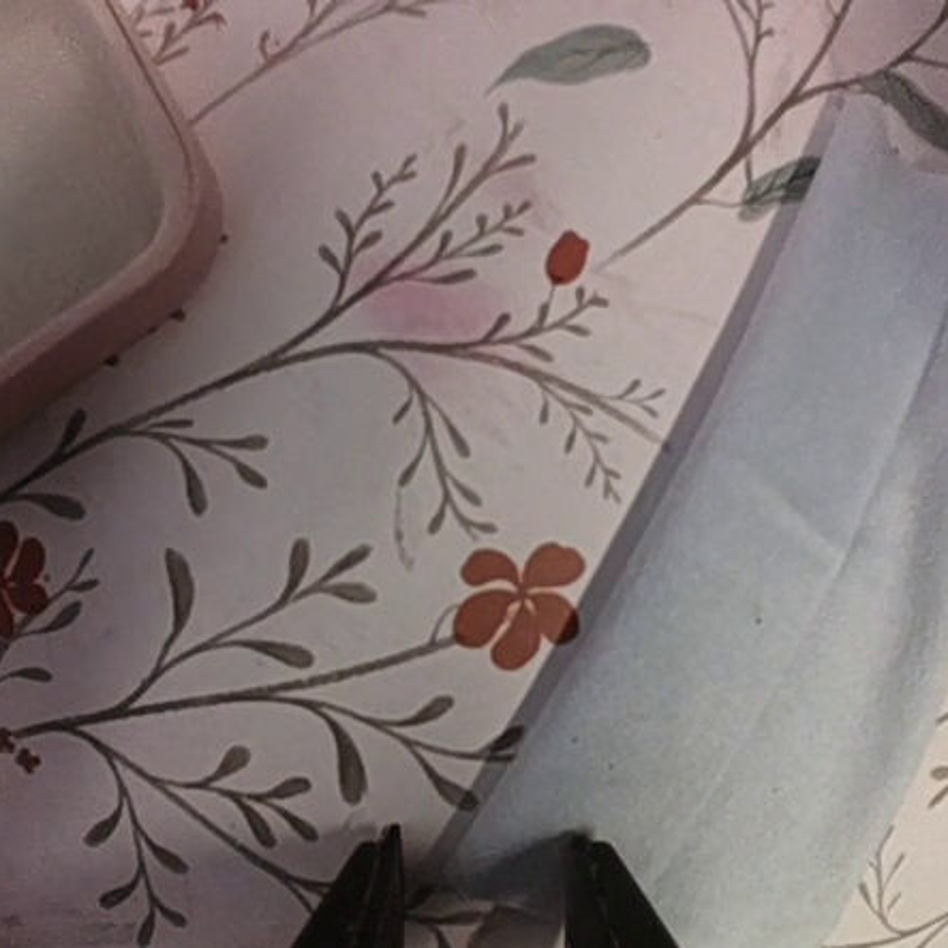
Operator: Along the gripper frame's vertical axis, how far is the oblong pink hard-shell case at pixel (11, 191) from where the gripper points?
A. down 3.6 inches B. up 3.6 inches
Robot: B
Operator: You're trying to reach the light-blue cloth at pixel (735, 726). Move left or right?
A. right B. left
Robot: A
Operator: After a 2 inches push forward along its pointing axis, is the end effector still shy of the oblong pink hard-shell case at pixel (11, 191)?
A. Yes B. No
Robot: B
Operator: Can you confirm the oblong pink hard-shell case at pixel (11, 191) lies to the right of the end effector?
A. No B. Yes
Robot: A
